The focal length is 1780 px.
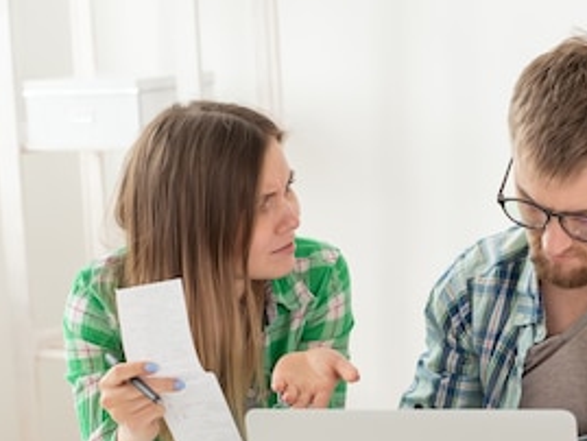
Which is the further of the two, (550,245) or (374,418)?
(550,245)

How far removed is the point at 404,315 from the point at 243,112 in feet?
5.14

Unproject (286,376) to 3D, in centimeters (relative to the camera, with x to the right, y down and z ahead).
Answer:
(-1, 18, 200)

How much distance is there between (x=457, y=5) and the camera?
11.9 ft

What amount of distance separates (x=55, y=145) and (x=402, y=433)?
90.6 inches

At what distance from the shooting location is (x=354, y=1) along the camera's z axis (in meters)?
3.76

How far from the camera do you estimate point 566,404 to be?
7.14 ft

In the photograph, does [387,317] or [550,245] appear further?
[387,317]

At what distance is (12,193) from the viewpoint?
12.7 ft

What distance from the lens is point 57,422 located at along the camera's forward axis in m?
4.28

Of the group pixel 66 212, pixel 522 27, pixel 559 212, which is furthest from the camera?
pixel 66 212

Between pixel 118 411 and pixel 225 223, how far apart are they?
322 mm

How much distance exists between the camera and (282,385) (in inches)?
78.9

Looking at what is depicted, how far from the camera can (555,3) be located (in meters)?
3.48

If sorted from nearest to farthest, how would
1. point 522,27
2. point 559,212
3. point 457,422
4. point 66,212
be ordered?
1. point 457,422
2. point 559,212
3. point 522,27
4. point 66,212

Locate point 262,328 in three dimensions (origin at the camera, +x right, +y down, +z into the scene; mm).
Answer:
(-39, 138, 2271)

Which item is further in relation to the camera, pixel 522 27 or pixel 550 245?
pixel 522 27

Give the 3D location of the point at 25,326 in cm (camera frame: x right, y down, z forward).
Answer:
(-58, 23, 390)

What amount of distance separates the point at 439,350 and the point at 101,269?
1.45 feet

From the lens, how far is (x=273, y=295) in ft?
7.48

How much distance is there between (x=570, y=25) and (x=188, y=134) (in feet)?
4.75

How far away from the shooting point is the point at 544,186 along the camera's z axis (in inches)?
81.4

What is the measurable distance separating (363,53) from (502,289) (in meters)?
1.60
